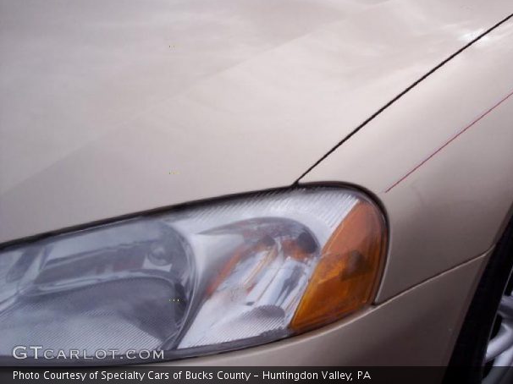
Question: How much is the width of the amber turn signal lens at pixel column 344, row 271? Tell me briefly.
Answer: Around 0.09 m across.

